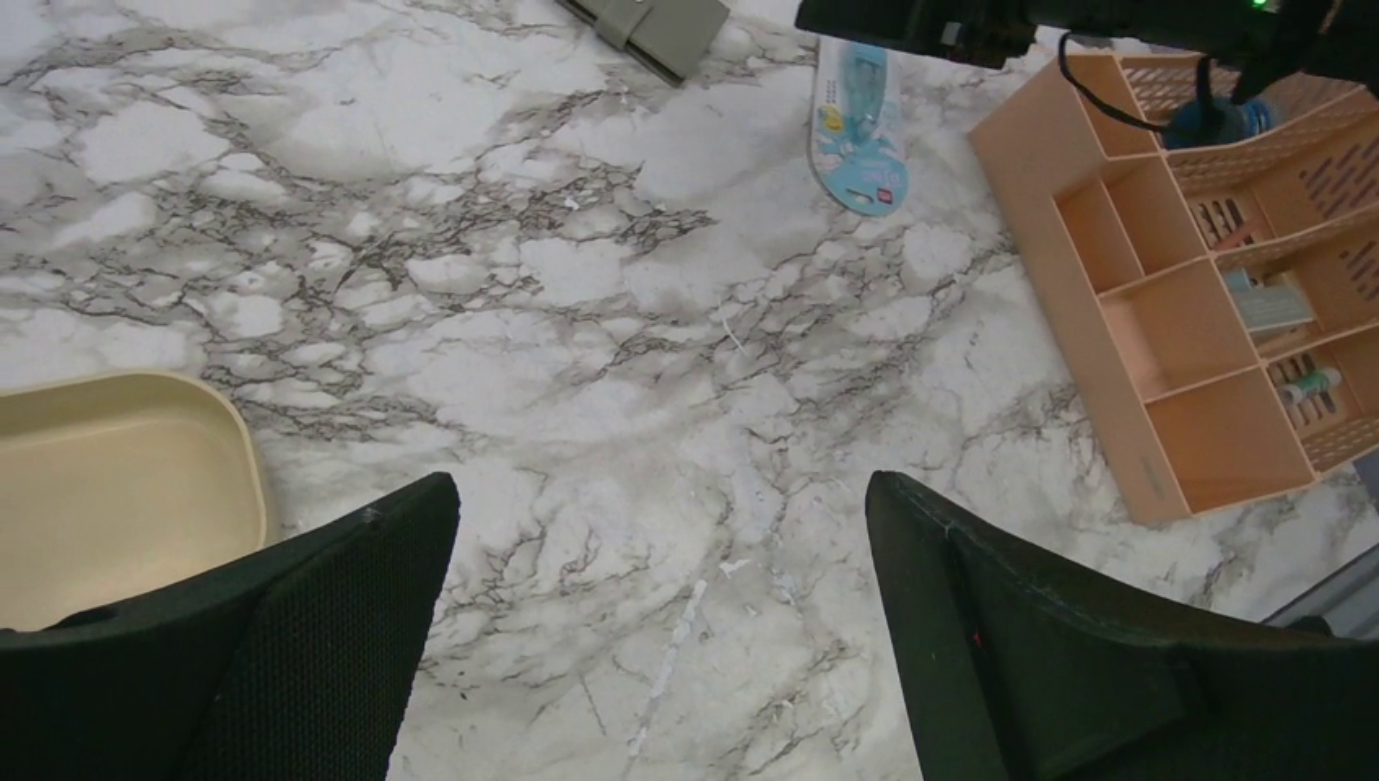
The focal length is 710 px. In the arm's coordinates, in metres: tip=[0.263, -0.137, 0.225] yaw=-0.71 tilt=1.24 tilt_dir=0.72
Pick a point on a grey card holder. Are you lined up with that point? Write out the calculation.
Grey card holder: at (657, 36)
Spot straight below the gripper: (514, 575)
Gap right in the picture ≈ 0.060 m
Gap up in the picture ≈ 0.330 m
Picture right, in the arm's axes = (cos(yaw), sin(yaw)) = (cos(-0.71), sin(-0.71)) = (0.758, -0.652)
Picture up, in the arm's axes = (-sin(yaw), cos(yaw)) = (0.652, 0.758)
Move = gap right × picture right + gap up × picture up = 0.060 × (0.758, -0.652) + 0.330 × (0.652, 0.758) = (0.261, 0.211) m
Goal = tip + move = (0.263, -0.137) + (0.261, 0.211) = (0.524, 0.074) m
Length of the move = √(0.261² + 0.211²) = 0.336 m
Lined up (within 0.02 m)? 0.336 ≥ 0.02, so no
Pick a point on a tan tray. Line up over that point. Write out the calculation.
Tan tray: at (130, 475)
Spot straight below the gripper: (514, 575)
Gap right in the picture ≈ -0.160 m
Gap up in the picture ≈ 0.035 m
Picture right, in the arm's axes = (cos(yaw), sin(yaw)) = (cos(-0.71), sin(-0.71)) = (0.758, -0.652)
Picture up, in the arm's axes = (-sin(yaw), cos(yaw)) = (0.652, 0.758)
Move = gap right × picture right + gap up × picture up = -0.160 × (0.758, -0.652) + 0.035 × (0.652, 0.758) = (-0.098, 0.131) m
Goal = tip + move = (0.263, -0.137) + (-0.098, 0.131) = (0.165, -0.006) m
Length of the move = √((-0.098)² + 0.131²) = 0.164 m
Already lined up (within 0.02 m)? 0.164 ≥ 0.02, so no
